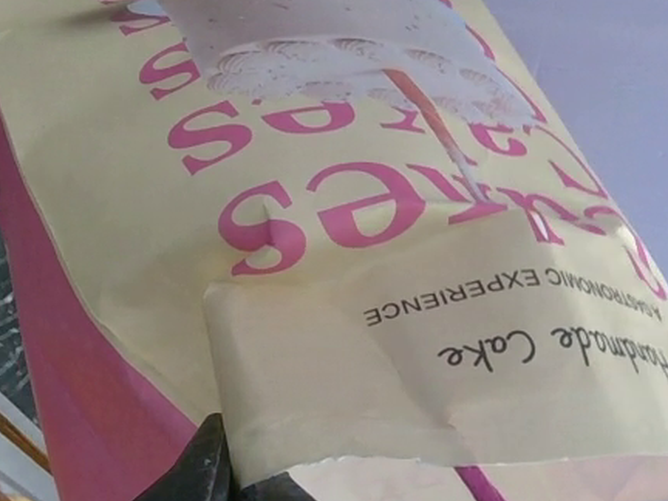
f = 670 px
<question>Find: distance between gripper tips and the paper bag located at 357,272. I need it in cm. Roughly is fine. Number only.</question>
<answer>4</answer>
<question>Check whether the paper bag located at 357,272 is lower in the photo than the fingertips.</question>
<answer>no</answer>
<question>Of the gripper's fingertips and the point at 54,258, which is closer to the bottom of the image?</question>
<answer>the gripper's fingertips</answer>
